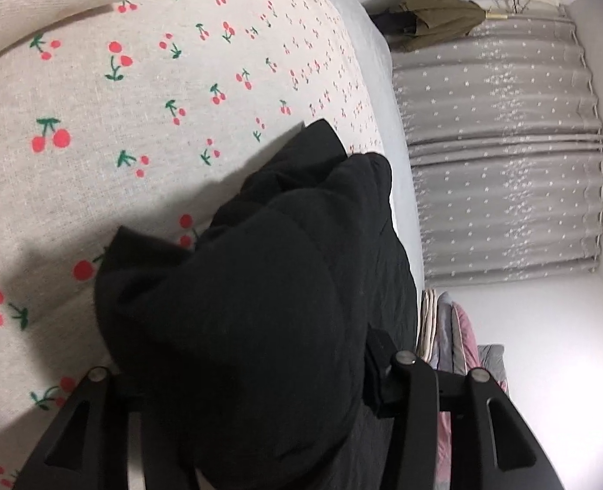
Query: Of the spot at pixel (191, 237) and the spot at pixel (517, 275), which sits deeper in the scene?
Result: The spot at pixel (517, 275).
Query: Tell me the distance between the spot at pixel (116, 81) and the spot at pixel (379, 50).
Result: Around 103.0 cm.
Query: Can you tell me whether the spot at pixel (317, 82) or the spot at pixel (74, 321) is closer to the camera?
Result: The spot at pixel (74, 321).
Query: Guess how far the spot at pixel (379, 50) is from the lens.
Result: Around 77.5 cm.
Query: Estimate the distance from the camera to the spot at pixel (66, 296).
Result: Around 5.8 cm.
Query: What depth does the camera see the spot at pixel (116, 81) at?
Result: Around 6.9 cm.
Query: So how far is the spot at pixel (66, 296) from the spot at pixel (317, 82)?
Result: Around 26.4 cm.
